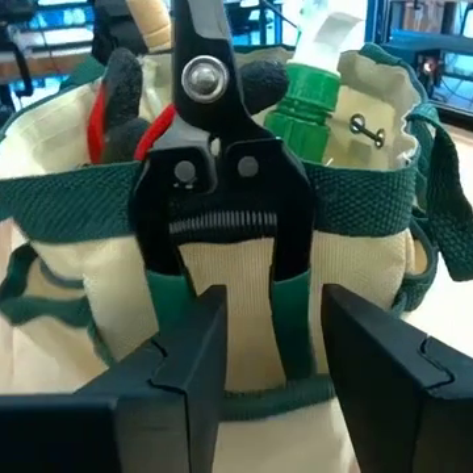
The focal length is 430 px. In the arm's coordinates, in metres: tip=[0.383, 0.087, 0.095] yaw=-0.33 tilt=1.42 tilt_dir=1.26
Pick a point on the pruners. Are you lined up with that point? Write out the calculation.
Pruners: at (220, 197)
Where the gripper would land if lowered straight down: (284, 318)
Offset right in the picture ~ -0.013 m
Offset up in the picture ~ 0.010 m
Picture right, in the arm's axes = (cos(yaw), sin(yaw)) = (cos(-0.33), sin(-0.33)) = (0.946, -0.324)
Picture up, in the arm's axes = (-sin(yaw), cos(yaw)) = (0.324, 0.946)
Move = offset right * picture right + offset up * picture up = -0.013 * (0.946, -0.324) + 0.010 * (0.324, 0.946) = (-0.009, 0.014) m
Target = tip + move = (0.383, 0.087) + (-0.009, 0.014) = (0.374, 0.101) m
Distance to move = sqrt((-0.009)**2 + 0.014**2) = 0.017 m
Lined up (within 0.02 m)? 0.017 < 0.02, so yes
